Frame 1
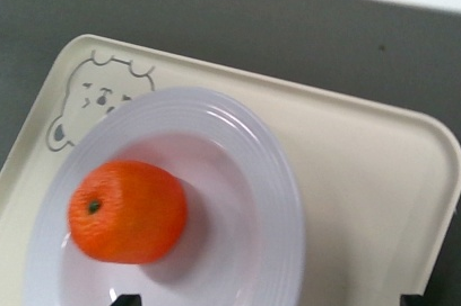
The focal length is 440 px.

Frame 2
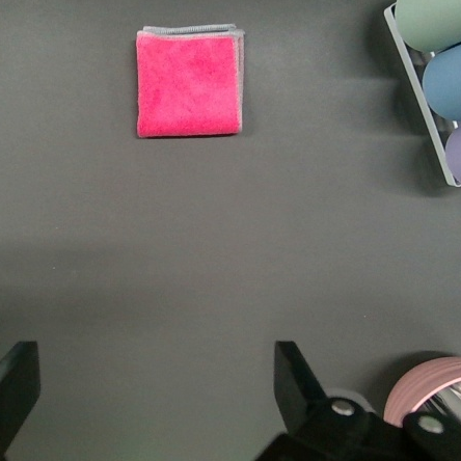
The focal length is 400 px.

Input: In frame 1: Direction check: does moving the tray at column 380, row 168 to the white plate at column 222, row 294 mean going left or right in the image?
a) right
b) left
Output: b
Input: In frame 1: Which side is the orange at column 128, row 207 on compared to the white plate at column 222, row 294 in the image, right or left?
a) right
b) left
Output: b
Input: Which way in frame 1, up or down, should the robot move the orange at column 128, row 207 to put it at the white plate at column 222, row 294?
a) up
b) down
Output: b
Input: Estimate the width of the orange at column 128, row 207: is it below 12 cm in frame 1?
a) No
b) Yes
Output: b
